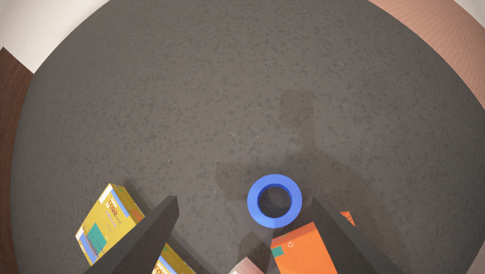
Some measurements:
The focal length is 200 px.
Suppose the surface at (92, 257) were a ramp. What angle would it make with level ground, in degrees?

0

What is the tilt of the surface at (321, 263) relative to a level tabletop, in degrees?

0

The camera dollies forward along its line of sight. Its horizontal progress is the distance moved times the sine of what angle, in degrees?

25

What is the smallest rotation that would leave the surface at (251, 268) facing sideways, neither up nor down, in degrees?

0

